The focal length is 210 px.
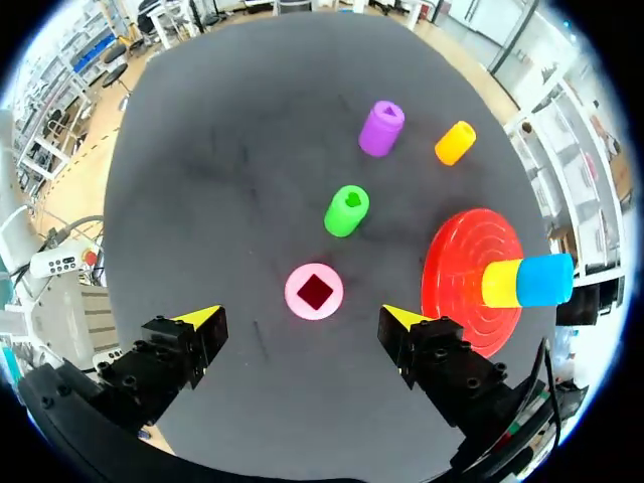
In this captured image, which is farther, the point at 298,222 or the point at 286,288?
the point at 298,222

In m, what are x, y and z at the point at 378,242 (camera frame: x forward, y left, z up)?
(0.185, -0.061, -0.006)

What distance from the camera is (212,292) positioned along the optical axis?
17.5 centimetres

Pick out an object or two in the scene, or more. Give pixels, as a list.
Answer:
- blue cylinder [546,279]
- yellow cylinder [501,284]

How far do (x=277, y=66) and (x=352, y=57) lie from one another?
0.390 ft

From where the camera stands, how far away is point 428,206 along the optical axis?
0.629ft

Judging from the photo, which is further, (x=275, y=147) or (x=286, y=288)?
(x=275, y=147)

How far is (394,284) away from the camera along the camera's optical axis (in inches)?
6.97

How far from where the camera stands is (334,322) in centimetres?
17.1

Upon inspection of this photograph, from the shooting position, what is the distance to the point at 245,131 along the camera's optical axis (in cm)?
20.8

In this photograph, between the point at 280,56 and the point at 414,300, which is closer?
the point at 414,300

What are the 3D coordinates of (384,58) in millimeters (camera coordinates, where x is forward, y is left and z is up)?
(244, -123, 291)

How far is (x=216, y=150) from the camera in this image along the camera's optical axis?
8.01 inches

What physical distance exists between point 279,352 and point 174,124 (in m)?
0.30

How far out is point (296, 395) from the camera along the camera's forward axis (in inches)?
6.17

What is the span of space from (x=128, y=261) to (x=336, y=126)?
0.28 m

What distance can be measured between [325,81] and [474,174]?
0.23 meters

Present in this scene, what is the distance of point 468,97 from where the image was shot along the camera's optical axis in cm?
23.4
